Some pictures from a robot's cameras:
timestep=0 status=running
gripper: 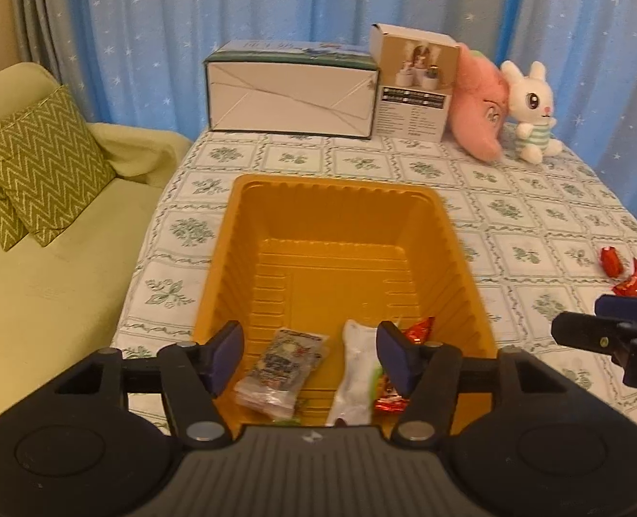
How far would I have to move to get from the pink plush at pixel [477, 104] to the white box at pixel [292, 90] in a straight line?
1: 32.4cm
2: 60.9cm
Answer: 1: 32.4cm
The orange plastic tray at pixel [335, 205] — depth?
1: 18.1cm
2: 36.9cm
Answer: 2: 36.9cm
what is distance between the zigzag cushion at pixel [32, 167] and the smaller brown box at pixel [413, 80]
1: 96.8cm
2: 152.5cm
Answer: 1: 96.8cm
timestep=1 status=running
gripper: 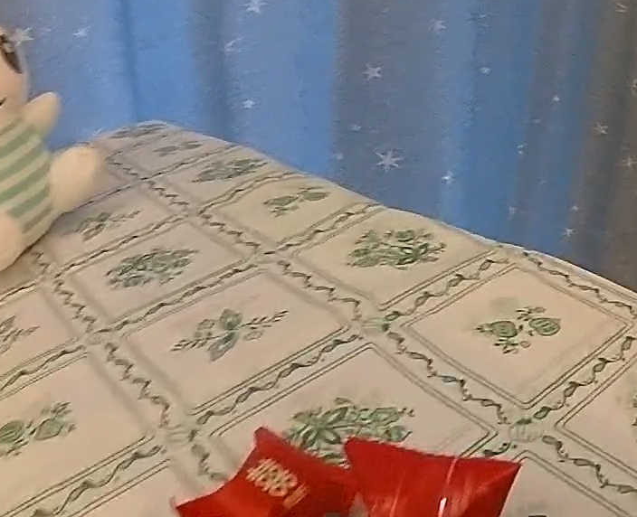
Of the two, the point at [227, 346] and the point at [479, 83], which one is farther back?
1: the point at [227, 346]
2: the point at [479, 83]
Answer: 2: the point at [479, 83]
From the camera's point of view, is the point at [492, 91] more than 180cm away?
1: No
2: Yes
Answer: 1: No
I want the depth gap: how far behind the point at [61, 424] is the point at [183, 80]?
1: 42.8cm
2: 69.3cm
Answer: 1: 42.8cm
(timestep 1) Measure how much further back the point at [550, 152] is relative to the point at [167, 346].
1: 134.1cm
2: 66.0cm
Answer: 2: 66.0cm
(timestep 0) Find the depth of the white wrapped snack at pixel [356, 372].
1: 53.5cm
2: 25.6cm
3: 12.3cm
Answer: 2: 25.6cm
